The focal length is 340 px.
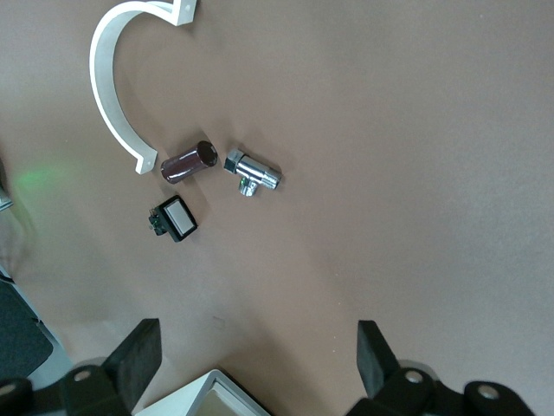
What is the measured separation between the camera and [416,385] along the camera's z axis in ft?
0.33

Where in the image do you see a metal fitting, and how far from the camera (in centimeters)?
(254,172), 34.2 centimeters

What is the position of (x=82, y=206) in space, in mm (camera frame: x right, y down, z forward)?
(-296, -8, 501)

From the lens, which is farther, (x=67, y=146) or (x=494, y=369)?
(x=67, y=146)

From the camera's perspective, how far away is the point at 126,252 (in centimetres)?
51.1

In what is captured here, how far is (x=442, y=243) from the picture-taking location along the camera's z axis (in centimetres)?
32.1

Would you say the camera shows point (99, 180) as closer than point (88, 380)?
No

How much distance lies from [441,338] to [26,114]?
1.965 ft

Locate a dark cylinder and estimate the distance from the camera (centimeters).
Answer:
[188, 163], 35.6 centimeters

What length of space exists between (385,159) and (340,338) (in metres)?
0.24

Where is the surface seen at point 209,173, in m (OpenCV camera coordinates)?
(-0.081, -0.044, 0.386)

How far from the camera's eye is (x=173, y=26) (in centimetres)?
32.1

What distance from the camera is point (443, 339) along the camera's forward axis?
370 mm

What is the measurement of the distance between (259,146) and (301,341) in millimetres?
274

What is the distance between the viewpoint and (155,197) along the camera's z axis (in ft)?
1.43

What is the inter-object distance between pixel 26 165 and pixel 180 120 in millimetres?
314

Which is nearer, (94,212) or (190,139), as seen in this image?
(190,139)

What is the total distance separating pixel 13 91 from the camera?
0.44 metres

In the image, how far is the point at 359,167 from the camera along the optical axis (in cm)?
31.7
